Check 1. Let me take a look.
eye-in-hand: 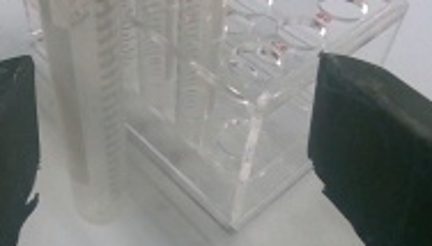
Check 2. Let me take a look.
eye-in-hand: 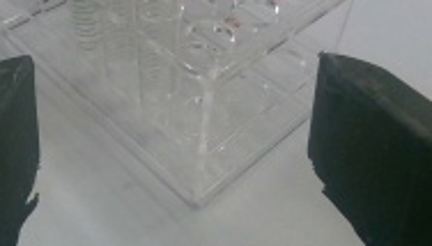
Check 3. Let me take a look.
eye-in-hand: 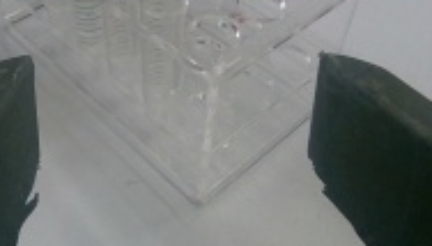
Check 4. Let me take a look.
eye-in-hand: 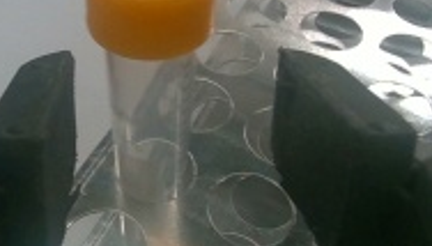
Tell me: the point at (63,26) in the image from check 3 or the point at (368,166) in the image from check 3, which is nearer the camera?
the point at (368,166) in the image from check 3
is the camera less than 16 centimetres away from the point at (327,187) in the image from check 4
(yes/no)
yes
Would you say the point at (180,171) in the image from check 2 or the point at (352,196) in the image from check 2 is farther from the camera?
the point at (180,171) in the image from check 2
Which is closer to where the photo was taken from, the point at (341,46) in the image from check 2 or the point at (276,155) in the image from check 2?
the point at (276,155) in the image from check 2
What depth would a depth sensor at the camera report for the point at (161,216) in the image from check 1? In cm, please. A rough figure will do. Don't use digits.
twenty centimetres
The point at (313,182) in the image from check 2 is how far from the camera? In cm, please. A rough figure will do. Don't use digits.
twenty-two centimetres
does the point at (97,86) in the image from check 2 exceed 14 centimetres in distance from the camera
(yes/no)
yes
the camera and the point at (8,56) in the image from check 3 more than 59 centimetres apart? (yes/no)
no
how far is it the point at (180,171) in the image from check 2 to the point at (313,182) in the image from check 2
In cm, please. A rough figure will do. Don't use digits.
six centimetres
